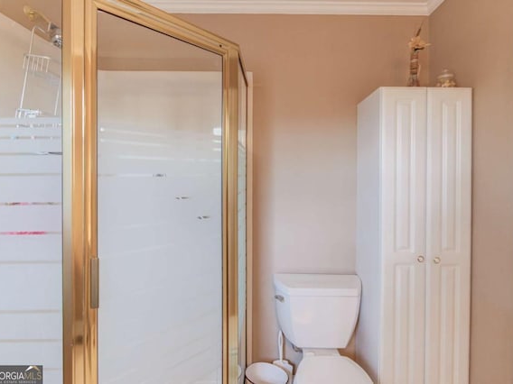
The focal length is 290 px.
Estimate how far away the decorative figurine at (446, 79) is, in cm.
142.3
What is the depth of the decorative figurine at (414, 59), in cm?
153.8
